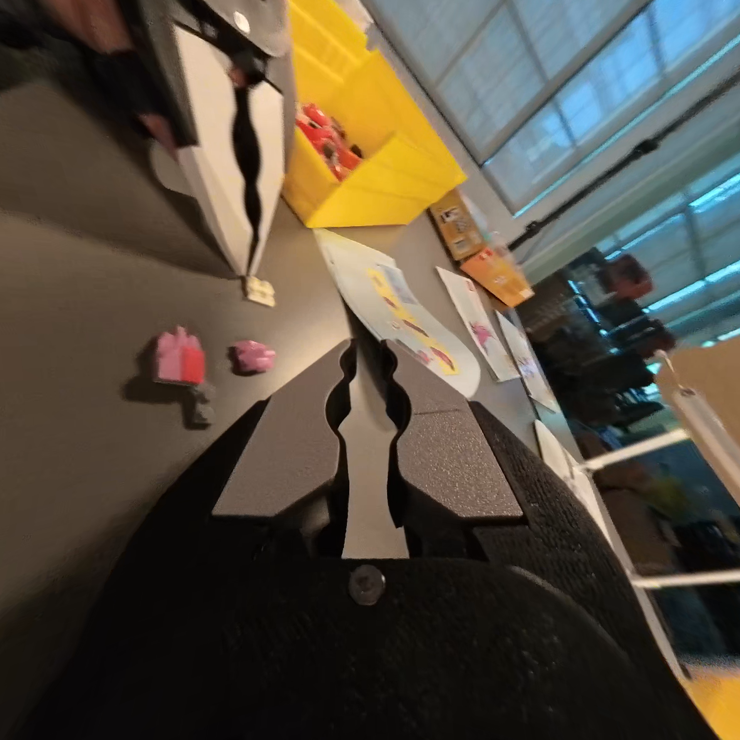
distant one of point (484, 393), point (99, 480) = Point (484, 393)
distant one of point (656, 482), point (195, 52) = Point (656, 482)
distant one of point (618, 553), point (327, 158) = Point (618, 553)
measured distance point (327, 158) to point (99, 480) = 15.0 inches
depth to point (389, 356) = 4.7 inches
